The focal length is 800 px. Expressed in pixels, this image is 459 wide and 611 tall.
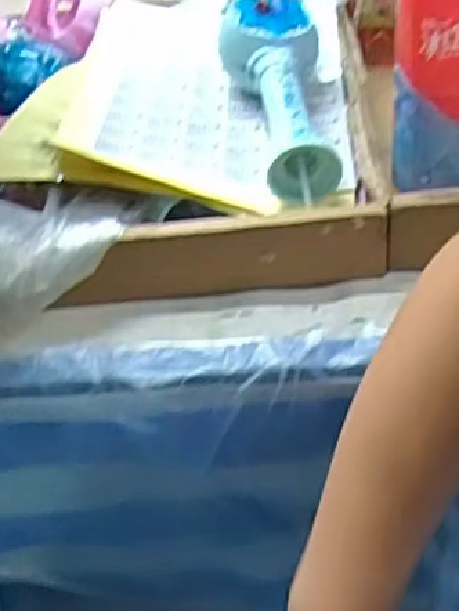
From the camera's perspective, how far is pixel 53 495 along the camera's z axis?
52.5 cm

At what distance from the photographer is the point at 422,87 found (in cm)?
50.6

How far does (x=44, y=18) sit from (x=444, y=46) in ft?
1.37

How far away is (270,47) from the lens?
0.61m

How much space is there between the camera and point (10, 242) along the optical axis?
481 millimetres

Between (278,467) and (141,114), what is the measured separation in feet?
0.98

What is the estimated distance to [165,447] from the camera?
482 mm

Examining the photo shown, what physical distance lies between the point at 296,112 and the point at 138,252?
0.498ft

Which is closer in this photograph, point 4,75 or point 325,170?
point 325,170

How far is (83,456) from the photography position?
0.49 metres

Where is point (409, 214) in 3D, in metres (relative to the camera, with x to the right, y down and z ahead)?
(0.111, -0.056, 0.492)

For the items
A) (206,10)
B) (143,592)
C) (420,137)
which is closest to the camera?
(420,137)

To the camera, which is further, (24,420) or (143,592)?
(143,592)

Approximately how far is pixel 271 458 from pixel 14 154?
0.893 ft

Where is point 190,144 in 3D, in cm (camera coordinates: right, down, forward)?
(-2.9, -12.0, 60.4)

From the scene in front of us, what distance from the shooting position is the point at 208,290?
52.9 centimetres

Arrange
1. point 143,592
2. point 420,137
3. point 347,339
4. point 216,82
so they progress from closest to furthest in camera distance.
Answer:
1. point 347,339
2. point 420,137
3. point 143,592
4. point 216,82

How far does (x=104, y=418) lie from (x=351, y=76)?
1.176ft

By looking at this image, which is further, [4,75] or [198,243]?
[4,75]

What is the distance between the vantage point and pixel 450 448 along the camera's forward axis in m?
0.37

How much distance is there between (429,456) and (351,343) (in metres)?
0.10

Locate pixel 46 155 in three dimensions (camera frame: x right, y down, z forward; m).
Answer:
(-0.123, -0.101, 0.548)

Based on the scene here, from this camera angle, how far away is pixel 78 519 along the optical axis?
1.793 ft
